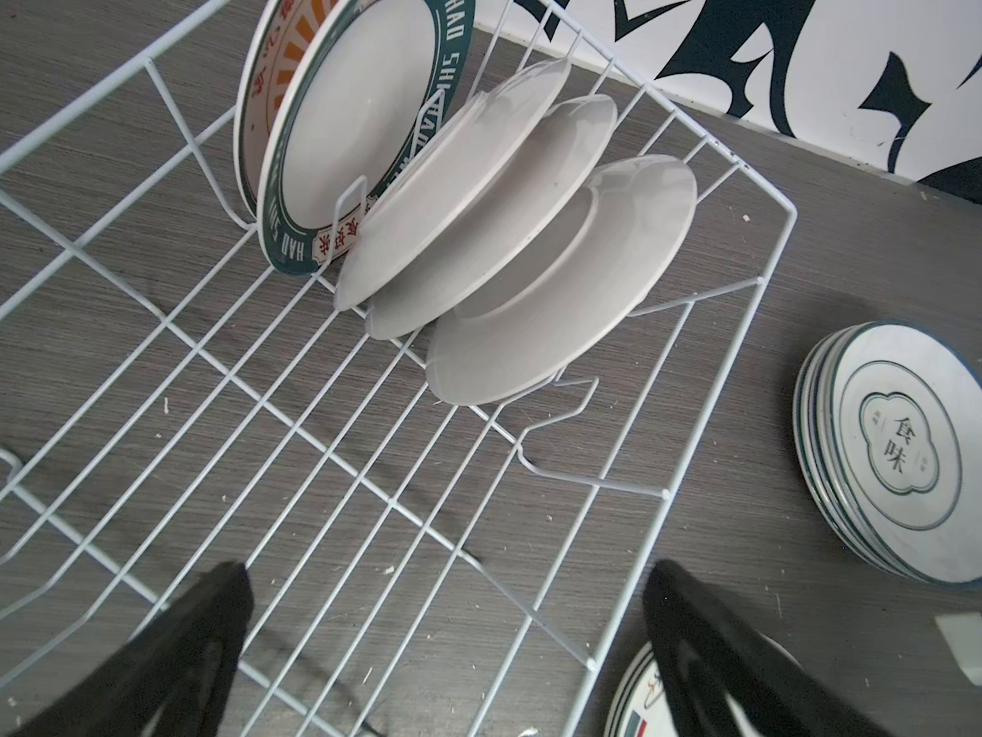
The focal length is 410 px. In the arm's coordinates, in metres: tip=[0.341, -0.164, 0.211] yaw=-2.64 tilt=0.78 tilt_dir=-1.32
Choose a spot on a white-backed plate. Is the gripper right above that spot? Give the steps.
White-backed plate: at (564, 293)
Where the gripper would land: (370, 518)
Offset right in the picture ≈ 0.071 m
Offset up in the picture ≈ 0.099 m
Picture right, in the arm's axes = (cos(yaw), sin(yaw)) = (cos(-2.64), sin(-2.64)) = (-0.877, -0.481)
Picture up, in the arm's axes = (-sin(yaw), cos(yaw)) = (0.481, -0.877)
Move = offset right × picture right + offset up × picture up = 0.071 × (-0.877, -0.481) + 0.099 × (0.481, -0.877) = (-0.015, -0.121) m
Goal = tip + move = (0.341, -0.164) + (-0.015, -0.121) = (0.326, -0.285) m
Length of the move = √((-0.015)² + (-0.121)²) = 0.122 m
Lined up (within 0.02 m)? 0.122 ≥ 0.02, so no
